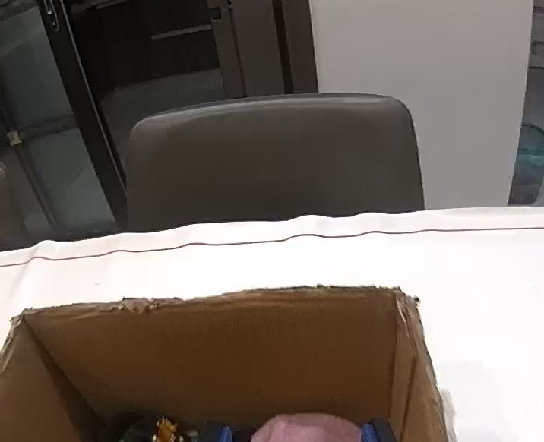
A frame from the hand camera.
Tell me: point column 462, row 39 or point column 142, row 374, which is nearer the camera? point column 142, row 374
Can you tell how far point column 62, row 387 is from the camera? 28.8 cm
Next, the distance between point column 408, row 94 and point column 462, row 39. 22.5 cm
